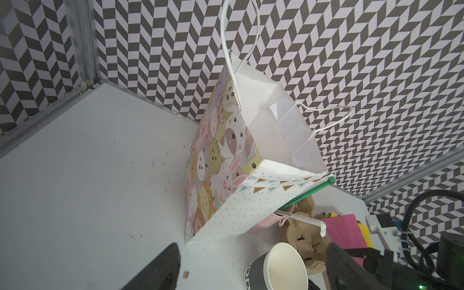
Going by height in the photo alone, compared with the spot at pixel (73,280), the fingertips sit higher.
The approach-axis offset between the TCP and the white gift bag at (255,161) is 3 in.
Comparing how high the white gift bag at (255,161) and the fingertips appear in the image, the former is higher.
